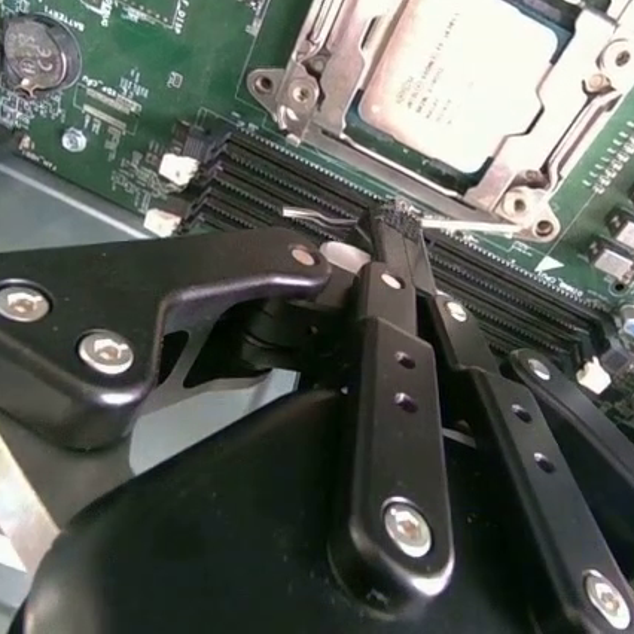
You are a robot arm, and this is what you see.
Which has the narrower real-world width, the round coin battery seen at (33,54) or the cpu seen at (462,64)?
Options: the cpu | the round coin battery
the round coin battery
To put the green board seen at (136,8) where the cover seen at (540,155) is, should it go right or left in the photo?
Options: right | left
right
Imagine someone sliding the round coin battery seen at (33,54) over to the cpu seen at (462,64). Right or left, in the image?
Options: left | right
right
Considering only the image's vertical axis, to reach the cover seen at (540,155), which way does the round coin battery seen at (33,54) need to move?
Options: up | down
down
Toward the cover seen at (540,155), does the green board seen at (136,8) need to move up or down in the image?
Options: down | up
down
